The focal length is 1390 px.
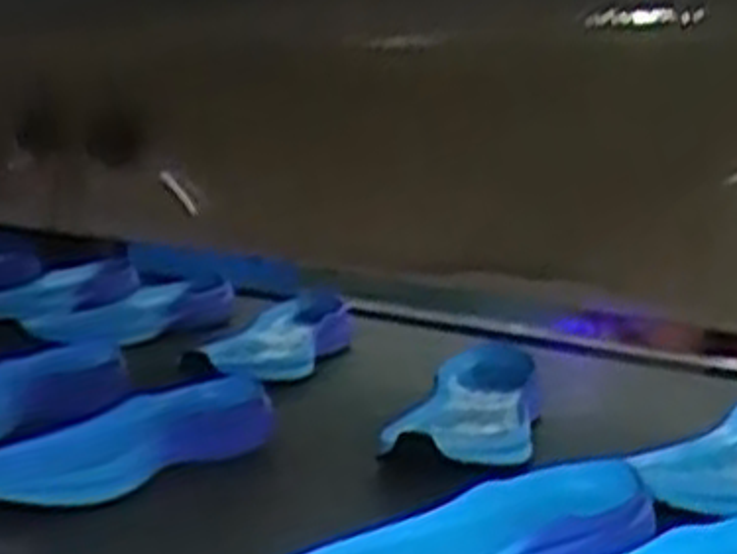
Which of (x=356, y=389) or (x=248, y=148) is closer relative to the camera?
(x=248, y=148)

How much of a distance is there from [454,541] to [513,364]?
494 mm

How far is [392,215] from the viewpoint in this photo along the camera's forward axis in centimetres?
39.2

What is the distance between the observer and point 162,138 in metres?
0.370

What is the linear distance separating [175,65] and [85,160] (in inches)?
1.69

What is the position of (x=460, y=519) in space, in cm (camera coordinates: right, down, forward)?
(5.1, 13.3, 76.2)

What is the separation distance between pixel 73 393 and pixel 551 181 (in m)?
0.745

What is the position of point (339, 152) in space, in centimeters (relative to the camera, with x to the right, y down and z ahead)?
(-0.8, -3.3, 37.0)

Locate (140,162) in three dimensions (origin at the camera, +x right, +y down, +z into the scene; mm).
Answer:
(-62, -31, 379)

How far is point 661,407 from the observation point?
1.210 meters

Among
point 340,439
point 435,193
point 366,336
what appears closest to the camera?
point 435,193

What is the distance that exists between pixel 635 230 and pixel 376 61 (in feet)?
0.404

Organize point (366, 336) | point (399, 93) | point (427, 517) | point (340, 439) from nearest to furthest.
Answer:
point (399, 93), point (427, 517), point (340, 439), point (366, 336)

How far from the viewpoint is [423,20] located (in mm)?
336

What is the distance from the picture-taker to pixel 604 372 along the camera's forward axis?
1.233 meters

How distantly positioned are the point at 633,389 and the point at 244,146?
35.41 inches

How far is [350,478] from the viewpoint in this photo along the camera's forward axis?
98.6 centimetres

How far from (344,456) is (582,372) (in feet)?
0.999

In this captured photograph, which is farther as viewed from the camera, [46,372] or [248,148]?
[46,372]

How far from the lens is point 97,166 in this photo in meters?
0.380

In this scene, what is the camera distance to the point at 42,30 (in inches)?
16.04

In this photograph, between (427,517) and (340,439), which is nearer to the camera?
(427,517)

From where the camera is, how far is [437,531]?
0.754 m
